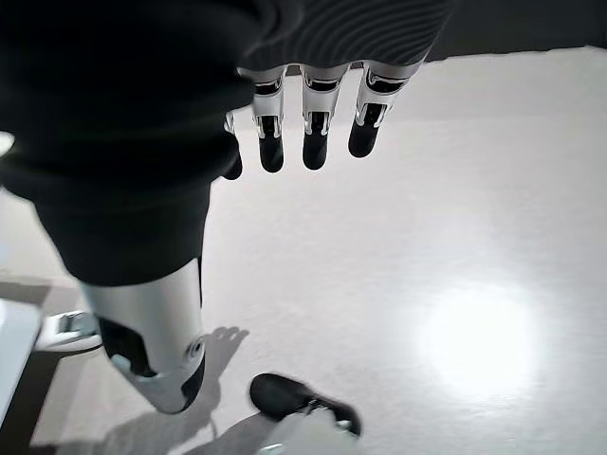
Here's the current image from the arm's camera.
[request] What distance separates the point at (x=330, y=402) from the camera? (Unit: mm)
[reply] Close to 534mm.
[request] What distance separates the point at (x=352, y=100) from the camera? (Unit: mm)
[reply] Close to 841mm.
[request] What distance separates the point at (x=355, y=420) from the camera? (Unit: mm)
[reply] Close to 529mm.
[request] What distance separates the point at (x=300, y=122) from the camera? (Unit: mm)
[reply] Close to 861mm.
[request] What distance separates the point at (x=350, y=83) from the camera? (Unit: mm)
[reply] Close to 866mm.
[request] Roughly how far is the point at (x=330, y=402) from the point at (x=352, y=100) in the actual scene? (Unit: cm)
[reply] approx 75.7cm
